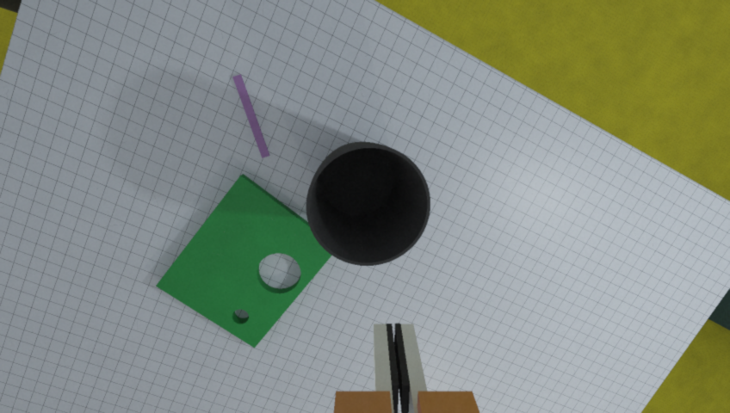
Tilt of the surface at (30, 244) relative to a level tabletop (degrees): 0
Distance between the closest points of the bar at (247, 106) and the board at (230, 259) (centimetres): 2.7
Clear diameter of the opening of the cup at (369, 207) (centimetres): 9.3
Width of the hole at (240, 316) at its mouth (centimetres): 1.9
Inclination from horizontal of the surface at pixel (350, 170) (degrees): 0
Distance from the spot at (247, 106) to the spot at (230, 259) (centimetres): 16.7
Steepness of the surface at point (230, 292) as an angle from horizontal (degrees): 0
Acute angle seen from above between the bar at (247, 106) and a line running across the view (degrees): 74
